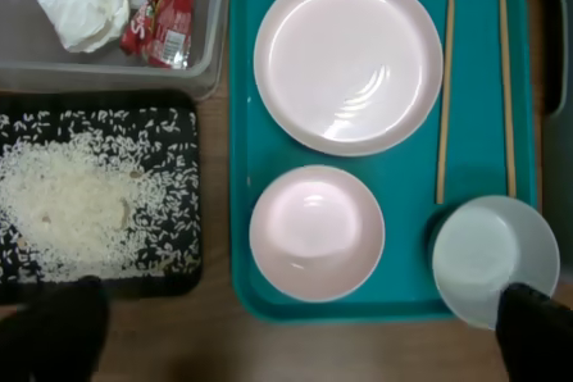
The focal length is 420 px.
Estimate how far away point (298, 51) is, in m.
0.421
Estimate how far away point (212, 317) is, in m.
0.413
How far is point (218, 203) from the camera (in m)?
0.418
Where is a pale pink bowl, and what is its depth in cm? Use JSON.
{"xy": [317, 223], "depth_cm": 40.6}
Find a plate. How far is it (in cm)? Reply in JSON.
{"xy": [348, 57], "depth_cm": 42.4}
